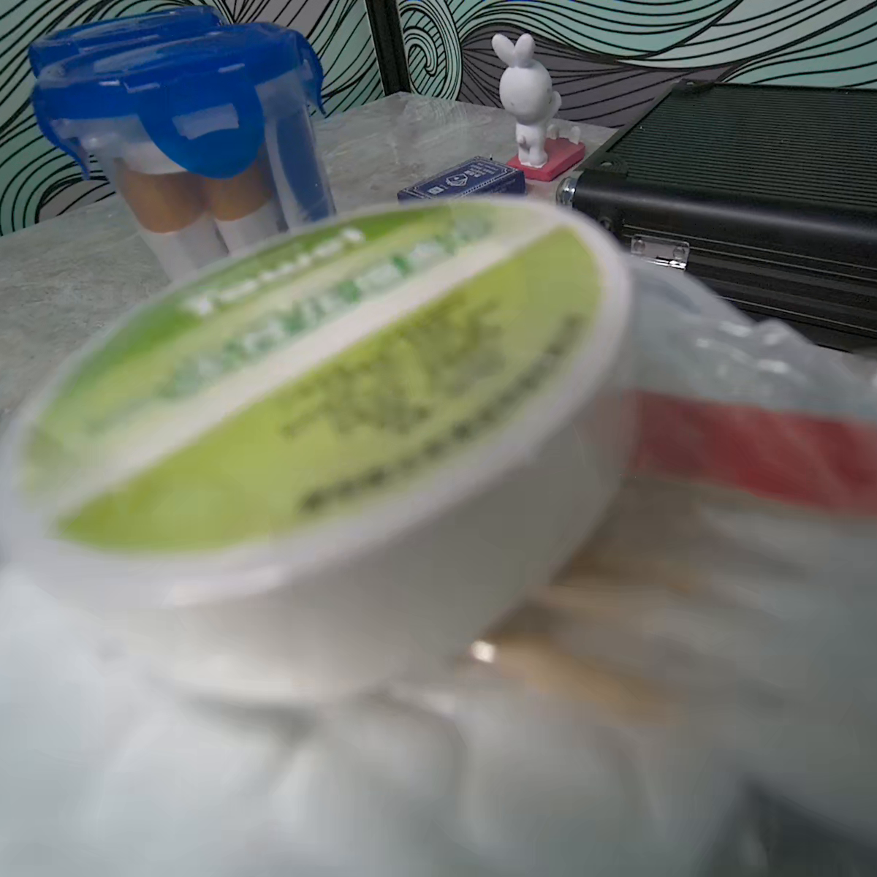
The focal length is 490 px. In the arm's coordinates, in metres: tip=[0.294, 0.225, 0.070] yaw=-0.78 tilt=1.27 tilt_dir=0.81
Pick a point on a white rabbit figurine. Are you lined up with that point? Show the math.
White rabbit figurine: pixel (524, 90)
Going straight down, the gripper lands at: (509, 803)
Offset right in the picture ~ 0.022 m
Offset up in the picture ~ 0.433 m
Picture right, in the arm's axes = (cos(yaw), sin(yaw)) = (cos(-0.78), sin(-0.78)) = (0.711, -0.703)
Picture up, in the arm's axes = (-sin(yaw), cos(yaw)) = (0.703, 0.711)
Move = offset right * picture right + offset up * picture up = 0.022 * (0.711, -0.703) + 0.433 * (0.703, 0.711) = (0.320, 0.292) m
Target = tip + move = (0.294, 0.225) + (0.320, 0.292) = (0.614, 0.517) m
Distance to move = sqrt(0.320**2 + 0.292**2) = 0.433 m
Lined up (within 0.02 m)? 0.433 >= 0.02, so no
